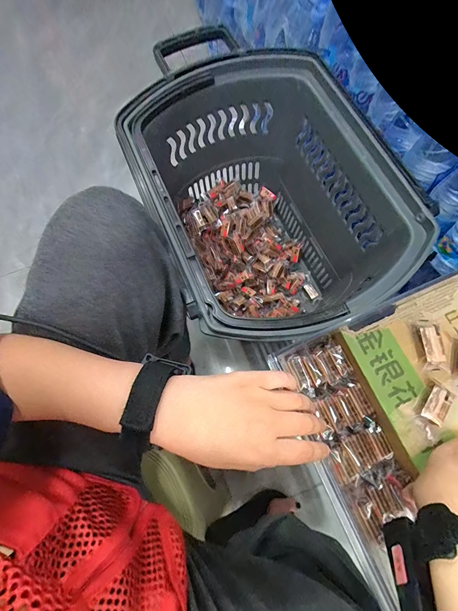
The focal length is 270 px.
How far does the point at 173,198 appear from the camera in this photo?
0.65m

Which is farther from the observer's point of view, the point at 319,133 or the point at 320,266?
the point at 320,266

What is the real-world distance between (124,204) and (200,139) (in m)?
0.41

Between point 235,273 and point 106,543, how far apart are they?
0.57m

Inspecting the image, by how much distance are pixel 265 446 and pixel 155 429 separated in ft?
0.26

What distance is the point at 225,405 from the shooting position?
20.1cm

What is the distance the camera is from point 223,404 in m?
0.20

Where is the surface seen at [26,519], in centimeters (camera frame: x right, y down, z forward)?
(-16.4, 17.3, 22.1)

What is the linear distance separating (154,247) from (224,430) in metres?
0.18

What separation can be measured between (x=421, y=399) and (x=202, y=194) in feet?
1.98

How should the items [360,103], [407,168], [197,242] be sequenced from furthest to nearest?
[197,242], [360,103], [407,168]

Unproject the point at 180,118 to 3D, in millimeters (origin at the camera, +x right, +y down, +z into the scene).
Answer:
(-90, -348, 508)

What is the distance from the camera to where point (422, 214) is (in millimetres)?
393

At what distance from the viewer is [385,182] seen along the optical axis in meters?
0.43

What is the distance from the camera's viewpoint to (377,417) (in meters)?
0.33

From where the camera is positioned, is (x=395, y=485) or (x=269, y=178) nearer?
(x=395, y=485)

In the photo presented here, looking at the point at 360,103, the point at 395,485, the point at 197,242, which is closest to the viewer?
the point at 395,485

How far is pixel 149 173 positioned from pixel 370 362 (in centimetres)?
41.1

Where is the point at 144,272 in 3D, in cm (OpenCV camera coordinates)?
(-8.3, -3.3, 27.1)

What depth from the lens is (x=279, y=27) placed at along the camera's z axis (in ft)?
1.99

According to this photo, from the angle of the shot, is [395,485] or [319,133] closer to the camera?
[395,485]

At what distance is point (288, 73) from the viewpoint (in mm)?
492

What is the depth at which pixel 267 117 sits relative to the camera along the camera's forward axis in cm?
57.0
